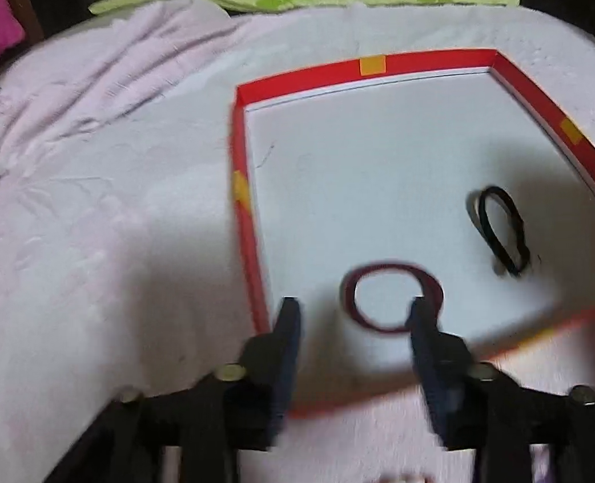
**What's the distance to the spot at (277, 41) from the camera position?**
Roughly 39.8 centimeters.

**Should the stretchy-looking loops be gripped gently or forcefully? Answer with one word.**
Gently

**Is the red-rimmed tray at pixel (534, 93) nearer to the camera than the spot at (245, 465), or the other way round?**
The spot at (245, 465) sits closer.

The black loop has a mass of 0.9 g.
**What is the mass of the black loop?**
0.9 g

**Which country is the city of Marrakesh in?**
Morocco

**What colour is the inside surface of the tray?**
The inside of the tray is white.

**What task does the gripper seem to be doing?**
It seems to be picking up or placing small loops in a shallow tray.

